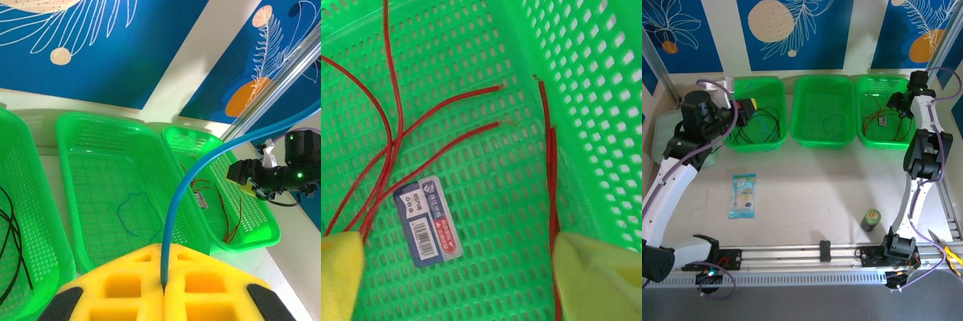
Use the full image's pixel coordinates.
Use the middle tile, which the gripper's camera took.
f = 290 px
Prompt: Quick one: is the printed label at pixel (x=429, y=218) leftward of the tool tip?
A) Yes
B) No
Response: A)

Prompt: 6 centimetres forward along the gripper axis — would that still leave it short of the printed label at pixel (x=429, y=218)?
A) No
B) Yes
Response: B)

